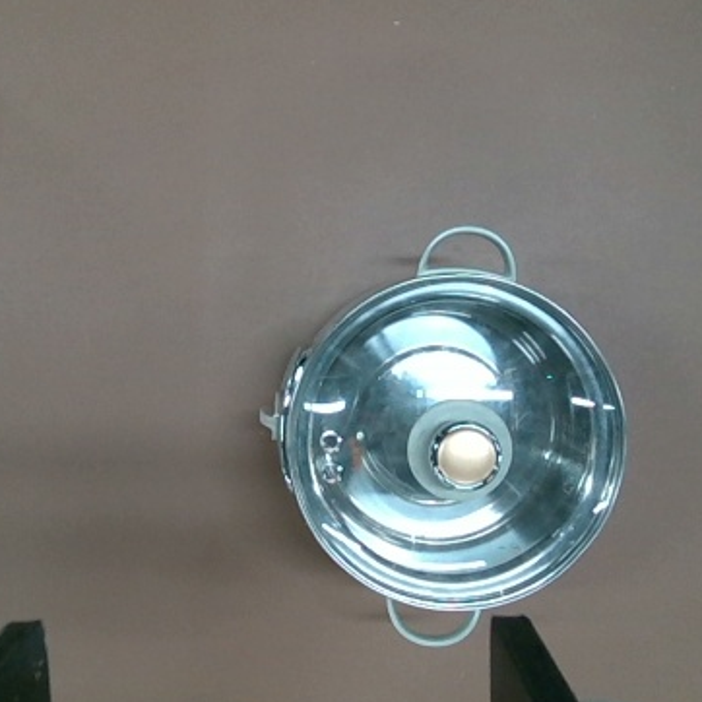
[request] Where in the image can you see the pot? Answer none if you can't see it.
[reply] [464, 454]
